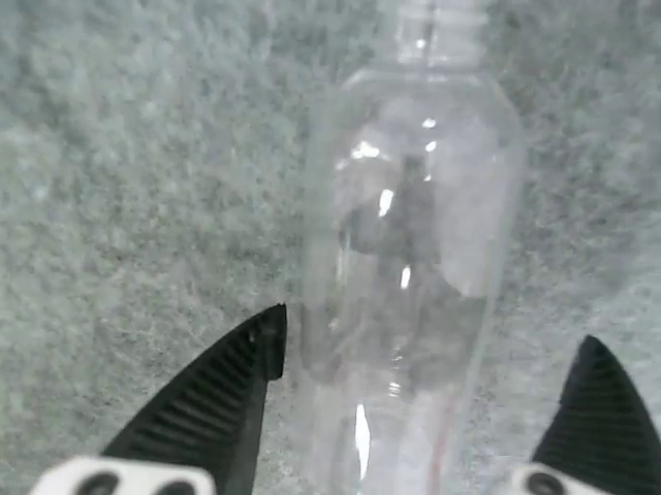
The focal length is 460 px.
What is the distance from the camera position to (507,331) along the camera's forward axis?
13.8cm

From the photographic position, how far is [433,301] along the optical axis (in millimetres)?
127

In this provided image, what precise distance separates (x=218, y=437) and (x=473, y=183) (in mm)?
84

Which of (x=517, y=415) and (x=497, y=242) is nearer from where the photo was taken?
(x=497, y=242)

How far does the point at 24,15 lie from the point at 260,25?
5.4 centimetres

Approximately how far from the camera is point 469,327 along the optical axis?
0.443 ft

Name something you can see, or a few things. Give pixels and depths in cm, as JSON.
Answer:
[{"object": "capless bottle", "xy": [413, 237], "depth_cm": 12.2}]

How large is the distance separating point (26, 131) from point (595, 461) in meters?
0.141

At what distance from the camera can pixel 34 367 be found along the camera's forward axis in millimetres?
141

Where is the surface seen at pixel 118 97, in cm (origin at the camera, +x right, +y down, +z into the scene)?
(-5.3, -3.6, 11.2)

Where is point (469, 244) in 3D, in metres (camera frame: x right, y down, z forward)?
(0.035, -0.001, 0.125)

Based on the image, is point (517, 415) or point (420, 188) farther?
point (517, 415)

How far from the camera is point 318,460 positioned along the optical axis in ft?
0.495

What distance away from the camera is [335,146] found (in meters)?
0.117

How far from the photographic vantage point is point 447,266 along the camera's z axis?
12.6 cm

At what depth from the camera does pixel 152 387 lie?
0.474 ft

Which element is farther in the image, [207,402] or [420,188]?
[420,188]
